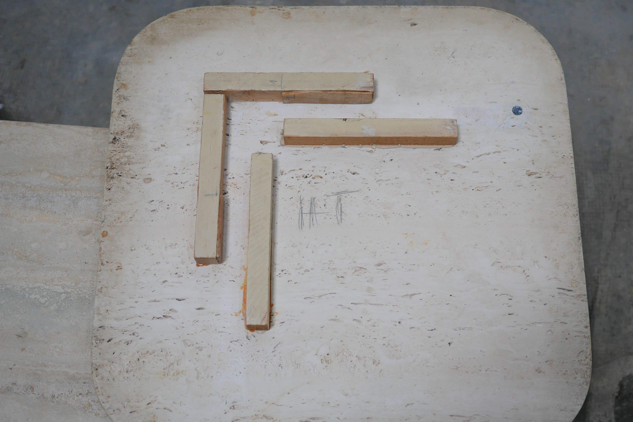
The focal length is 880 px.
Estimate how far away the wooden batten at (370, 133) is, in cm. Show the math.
Edges: (284, 131), (457, 131)
True size ≈ 19.6 cm
Apparent size = 457 - 284 = 173 px
Depth = focal length × true size / apparent size = 880 × 19.6 / 173 = 99.7 cm
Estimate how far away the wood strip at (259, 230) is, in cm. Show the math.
Edges: (261, 153), (257, 329)
True size ≈ 19.1 cm
Apparent size = √((261 - 257)² + (329 - 153)²) = 176 px
Depth = focal length × true size / apparent size = 880 × 19.1 / 176 = 95.5 cm
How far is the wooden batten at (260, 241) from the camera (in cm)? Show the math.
Edges: (261, 152), (256, 329)
True size ≈ 19.1 cm
Apparent size = √((261 - 256)² + (329 - 152)²) = 177 px
Depth = focal length × true size / apparent size = 880 × 19.1 / 177 = 95.0 cm
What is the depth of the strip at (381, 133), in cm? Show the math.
Edges: (283, 131), (458, 131)
True size ≈ 19.7 cm
Apparent size = 458 - 283 = 175 px
Depth = focal length × true size / apparent size = 880 × 19.7 / 175 = 99.1 cm
